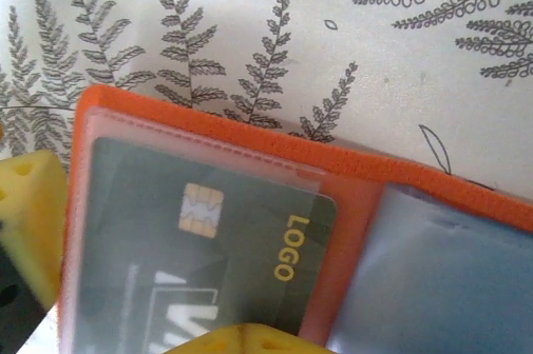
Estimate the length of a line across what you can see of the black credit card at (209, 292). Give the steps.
Physical size ≈ 5.5 cm
Edge pixels: (82, 259), (302, 316)
Size in pixels = √((302 − 82)² + (316 − 259)²) = 227 px
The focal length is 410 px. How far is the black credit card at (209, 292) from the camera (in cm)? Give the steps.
Depth = focal length × physical size ÷ size in pixels = 410 × 5.5 ÷ 227 = 9.9 cm
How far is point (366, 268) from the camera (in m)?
0.09
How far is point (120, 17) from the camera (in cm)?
11.9
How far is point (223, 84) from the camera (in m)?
0.10
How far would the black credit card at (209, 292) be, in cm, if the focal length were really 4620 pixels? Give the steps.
Depth = focal length × physical size ÷ size in pixels = 4620 × 5.5 ÷ 227 = 111.9 cm
